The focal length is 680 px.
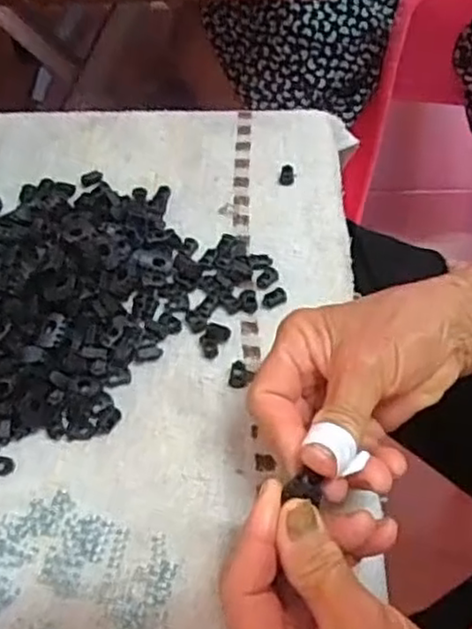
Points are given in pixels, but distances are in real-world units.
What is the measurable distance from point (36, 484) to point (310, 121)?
0.33 m

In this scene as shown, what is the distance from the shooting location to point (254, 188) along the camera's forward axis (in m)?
0.48

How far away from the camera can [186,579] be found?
13.70 inches

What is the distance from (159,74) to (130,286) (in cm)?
64.6

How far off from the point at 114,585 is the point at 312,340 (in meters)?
0.15

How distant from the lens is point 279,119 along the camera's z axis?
521 mm

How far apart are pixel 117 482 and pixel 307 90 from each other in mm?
582

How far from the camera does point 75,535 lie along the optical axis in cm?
36.2

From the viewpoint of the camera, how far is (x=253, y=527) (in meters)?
0.30

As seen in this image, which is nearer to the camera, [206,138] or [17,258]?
[17,258]

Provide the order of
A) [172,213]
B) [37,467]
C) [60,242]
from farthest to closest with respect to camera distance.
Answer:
[172,213]
[60,242]
[37,467]

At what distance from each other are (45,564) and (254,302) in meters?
0.18

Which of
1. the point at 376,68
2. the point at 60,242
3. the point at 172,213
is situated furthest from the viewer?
the point at 376,68

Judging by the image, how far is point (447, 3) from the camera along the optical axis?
664mm

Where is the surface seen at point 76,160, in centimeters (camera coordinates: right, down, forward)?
(-11.8, -11.5, 50.6)

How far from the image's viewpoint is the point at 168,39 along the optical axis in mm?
902

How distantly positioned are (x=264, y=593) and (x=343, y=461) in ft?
0.21

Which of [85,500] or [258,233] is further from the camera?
[258,233]

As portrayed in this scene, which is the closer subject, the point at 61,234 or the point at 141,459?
the point at 141,459

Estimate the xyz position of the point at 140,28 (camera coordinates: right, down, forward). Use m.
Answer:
(-0.130, -0.390, 0.909)

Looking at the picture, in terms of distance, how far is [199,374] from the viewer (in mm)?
410

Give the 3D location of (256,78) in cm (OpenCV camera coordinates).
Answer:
(2.5, -28.7, 80.9)

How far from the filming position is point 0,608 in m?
0.34
